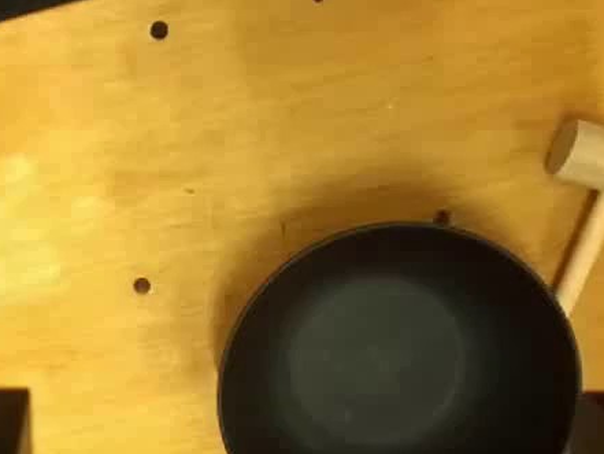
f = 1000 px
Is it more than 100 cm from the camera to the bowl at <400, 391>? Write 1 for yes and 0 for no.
0
